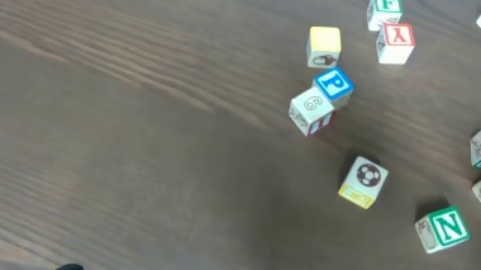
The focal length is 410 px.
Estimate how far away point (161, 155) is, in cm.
38.0
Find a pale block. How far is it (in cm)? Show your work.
Location: (325, 36)
Opposite edges: (308, 47), (341, 47)
Span in pixels = 341 − 308 = 33 px
Actual span ≈ 3.3 cm
Depth = focal length × actual span / span in pixels = 410 × 3.3 / 33 = 41.0 cm
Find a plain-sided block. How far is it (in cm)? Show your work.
Location: (365, 180)
Opposite edges: (353, 201), (374, 163)
Span in pixels = √((374 − 353)² + (201 − 163)²) = 43 px
Actual span ≈ 3.8 cm
Depth = focal length × actual span / span in pixels = 410 × 3.8 / 43 = 36.2 cm
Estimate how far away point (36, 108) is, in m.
0.390
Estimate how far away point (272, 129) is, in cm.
40.2
